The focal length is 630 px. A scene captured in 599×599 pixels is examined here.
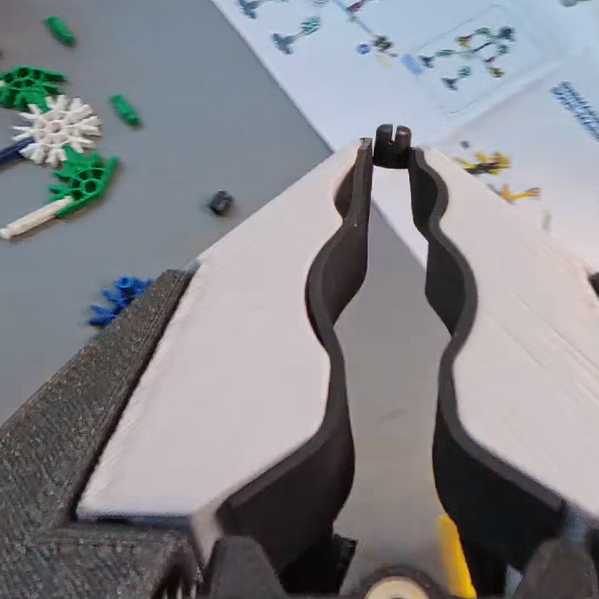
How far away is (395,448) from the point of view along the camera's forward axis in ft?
0.916

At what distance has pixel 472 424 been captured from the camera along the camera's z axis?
73 millimetres

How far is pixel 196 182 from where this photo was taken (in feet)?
1.041

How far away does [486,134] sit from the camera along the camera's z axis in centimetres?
31.7

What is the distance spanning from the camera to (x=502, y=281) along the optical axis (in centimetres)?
9.1

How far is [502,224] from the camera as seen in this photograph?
103 mm

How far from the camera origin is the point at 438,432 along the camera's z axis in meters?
0.079
